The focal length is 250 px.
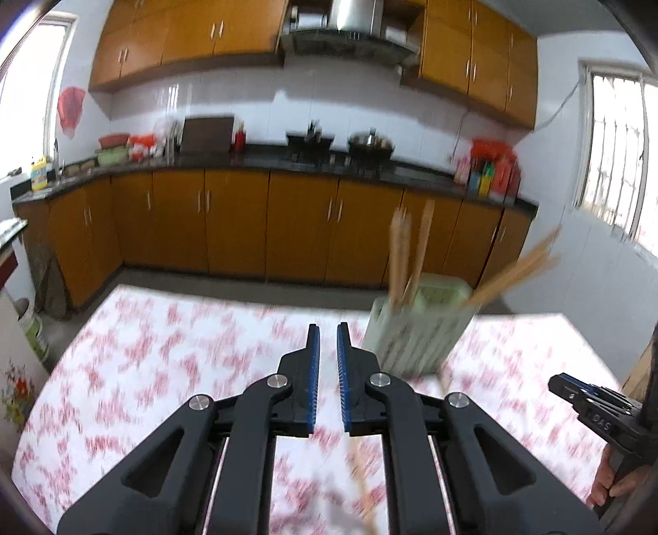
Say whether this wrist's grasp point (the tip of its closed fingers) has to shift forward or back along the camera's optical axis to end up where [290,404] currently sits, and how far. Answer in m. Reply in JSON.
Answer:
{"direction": "back", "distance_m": 0.059}

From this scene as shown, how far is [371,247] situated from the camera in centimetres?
154.0

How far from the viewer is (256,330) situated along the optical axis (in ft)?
1.291

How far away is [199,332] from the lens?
0.365 m

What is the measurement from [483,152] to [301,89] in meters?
1.498

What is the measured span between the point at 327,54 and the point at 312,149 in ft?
2.630

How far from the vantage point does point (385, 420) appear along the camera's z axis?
0.065 m

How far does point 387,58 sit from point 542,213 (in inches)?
62.71

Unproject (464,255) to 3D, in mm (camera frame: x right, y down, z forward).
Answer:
(953, -86, 1601)

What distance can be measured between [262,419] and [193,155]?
6.159ft

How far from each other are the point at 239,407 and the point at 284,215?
1.397 metres

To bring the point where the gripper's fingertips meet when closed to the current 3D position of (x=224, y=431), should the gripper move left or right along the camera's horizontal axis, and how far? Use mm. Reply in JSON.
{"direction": "left", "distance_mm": 33}

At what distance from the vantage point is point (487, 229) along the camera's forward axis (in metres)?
1.510

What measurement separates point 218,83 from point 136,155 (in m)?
0.837

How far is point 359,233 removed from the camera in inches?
58.56

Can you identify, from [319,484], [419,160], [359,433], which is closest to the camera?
[359,433]

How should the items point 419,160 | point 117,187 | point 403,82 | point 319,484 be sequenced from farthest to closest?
point 419,160, point 403,82, point 117,187, point 319,484

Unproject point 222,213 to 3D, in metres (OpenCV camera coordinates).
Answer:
(-0.609, -0.313, 1.356)

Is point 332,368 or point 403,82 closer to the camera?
point 332,368

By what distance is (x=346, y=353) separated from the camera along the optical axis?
0.097 m

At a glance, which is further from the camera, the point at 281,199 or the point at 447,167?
the point at 447,167

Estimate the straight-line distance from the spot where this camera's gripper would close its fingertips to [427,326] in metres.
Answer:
0.196

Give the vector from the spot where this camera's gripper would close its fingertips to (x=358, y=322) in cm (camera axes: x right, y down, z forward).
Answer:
(5.6, 6.4, 32.2)

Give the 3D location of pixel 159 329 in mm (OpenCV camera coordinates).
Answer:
(-282, 104, 348)

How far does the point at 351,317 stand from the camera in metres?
0.460

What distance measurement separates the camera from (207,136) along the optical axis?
1.553m

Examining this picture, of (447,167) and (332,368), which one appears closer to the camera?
(332,368)
